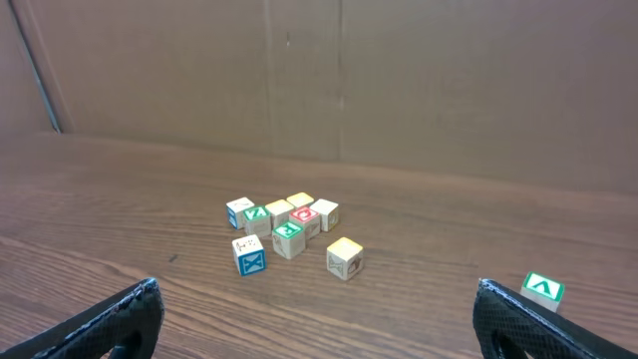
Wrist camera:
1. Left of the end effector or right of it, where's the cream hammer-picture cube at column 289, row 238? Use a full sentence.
The cream hammer-picture cube at column 289, row 238 is positioned to the gripper's left.
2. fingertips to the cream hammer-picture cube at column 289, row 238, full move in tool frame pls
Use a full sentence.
The TCP reaches the cream hammer-picture cube at column 289, row 238 after a tool-frame translation of 0.032 m left, 0.149 m down and 0.242 m forward.
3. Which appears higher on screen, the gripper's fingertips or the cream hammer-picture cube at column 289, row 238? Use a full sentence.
In the picture, the cream hammer-picture cube at column 289, row 238 appears higher than the gripper's fingertips.
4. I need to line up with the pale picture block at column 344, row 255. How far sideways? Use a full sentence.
The lateral move that lines the hand up with the pale picture block at column 344, row 255 is 0.029 m right.
